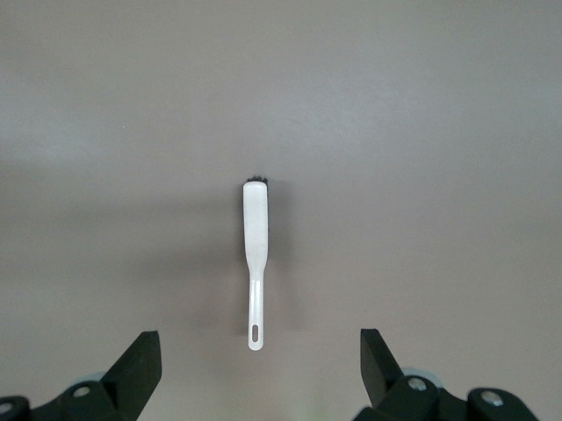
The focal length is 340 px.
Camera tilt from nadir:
11°
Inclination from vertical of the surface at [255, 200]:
86°
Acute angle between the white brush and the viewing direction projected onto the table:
3°
